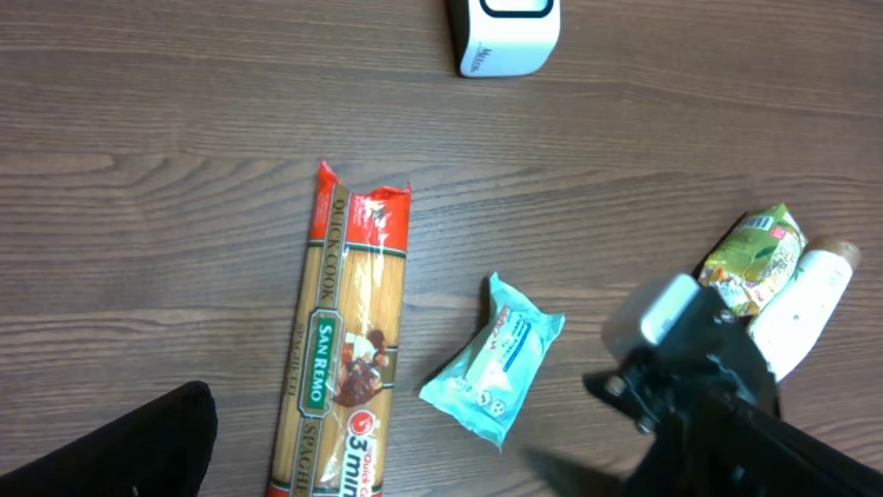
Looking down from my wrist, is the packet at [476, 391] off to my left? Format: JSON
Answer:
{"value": false}
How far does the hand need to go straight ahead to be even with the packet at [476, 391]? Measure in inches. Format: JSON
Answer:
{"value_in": 8.2}
